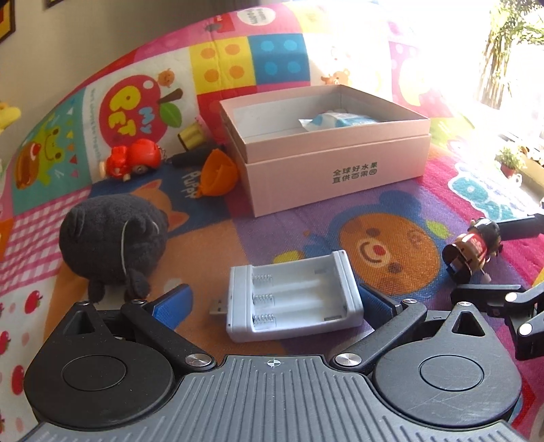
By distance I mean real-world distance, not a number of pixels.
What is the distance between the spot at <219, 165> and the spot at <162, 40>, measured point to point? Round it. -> approximately 32cm
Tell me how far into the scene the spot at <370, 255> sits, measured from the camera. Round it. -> approximately 18cm
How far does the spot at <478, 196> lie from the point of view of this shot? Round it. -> approximately 21cm
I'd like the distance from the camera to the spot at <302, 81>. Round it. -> approximately 39cm
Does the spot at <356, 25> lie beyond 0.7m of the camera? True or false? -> false
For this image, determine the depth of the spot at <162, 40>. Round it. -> approximately 34cm
